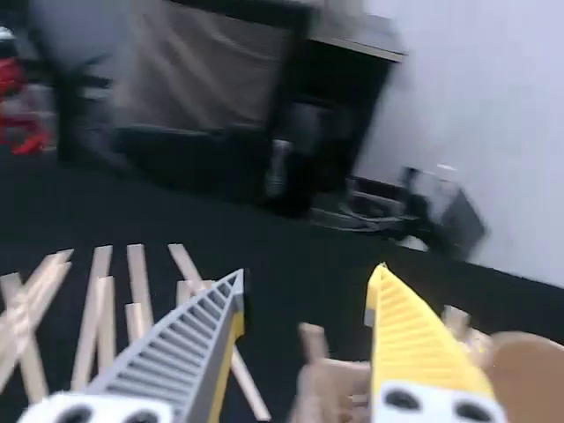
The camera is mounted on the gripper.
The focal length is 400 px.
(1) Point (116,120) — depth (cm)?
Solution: About 69.7 cm.
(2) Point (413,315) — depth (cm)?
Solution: About 10.1 cm.
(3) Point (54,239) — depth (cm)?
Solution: About 40.3 cm.
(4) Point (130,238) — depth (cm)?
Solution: About 42.0 cm.
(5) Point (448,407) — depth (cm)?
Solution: About 7.1 cm.
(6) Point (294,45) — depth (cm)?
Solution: About 59.8 cm.
